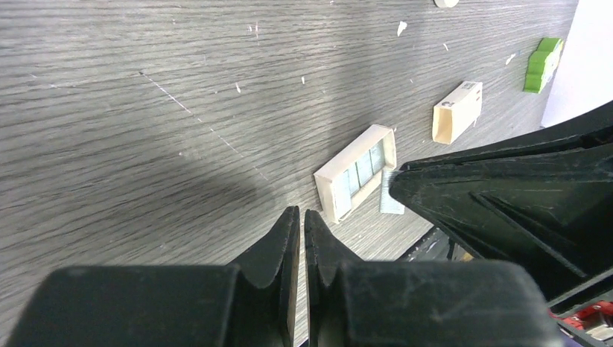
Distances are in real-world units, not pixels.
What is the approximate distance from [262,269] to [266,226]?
8.2 cm

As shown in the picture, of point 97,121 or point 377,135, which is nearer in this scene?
point 97,121

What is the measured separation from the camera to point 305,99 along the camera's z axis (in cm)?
15.1

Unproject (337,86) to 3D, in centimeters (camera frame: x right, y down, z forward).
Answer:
(1.6, -4.4, 16.4)

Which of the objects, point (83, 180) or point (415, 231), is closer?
point (83, 180)

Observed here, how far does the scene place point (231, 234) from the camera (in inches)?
5.63

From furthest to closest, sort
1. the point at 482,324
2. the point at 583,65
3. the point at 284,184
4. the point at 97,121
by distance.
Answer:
the point at 583,65, the point at 284,184, the point at 97,121, the point at 482,324

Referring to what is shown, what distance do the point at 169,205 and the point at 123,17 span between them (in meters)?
0.062

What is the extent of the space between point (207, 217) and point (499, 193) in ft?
0.390

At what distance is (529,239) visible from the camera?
0.436 ft

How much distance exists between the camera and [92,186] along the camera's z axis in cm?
9.8

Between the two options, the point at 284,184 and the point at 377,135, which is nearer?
the point at 284,184

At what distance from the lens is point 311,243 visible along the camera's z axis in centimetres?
9.8

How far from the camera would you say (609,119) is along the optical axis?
0.122m

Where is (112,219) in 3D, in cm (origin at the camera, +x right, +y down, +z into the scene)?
(-6.4, 1.5, 10.5)

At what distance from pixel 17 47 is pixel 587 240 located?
19.3 centimetres

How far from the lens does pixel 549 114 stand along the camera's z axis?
590mm

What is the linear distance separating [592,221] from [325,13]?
135 millimetres

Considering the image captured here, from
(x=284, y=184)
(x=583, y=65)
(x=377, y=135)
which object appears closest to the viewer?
(x=284, y=184)

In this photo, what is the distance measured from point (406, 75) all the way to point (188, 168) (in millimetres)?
153

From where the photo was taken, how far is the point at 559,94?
569 millimetres

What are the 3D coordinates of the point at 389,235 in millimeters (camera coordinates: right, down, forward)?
(68, 51, 263)

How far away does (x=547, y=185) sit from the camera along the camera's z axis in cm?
11.7
